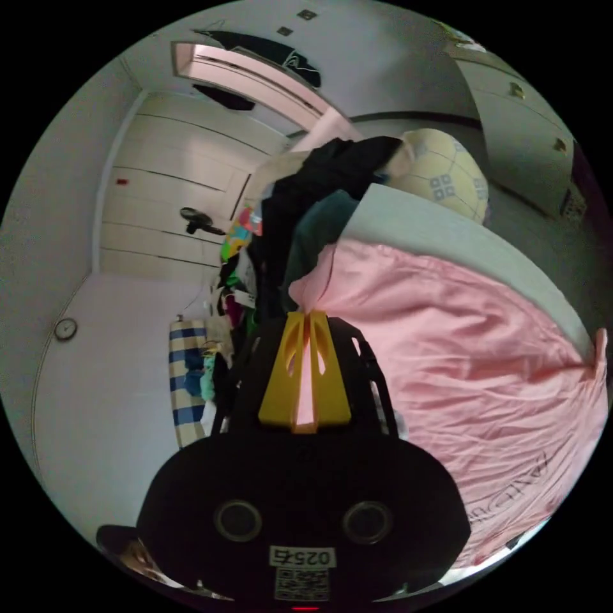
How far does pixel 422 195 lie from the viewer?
271 millimetres

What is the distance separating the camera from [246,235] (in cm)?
114.7

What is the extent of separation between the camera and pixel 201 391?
131.9 centimetres
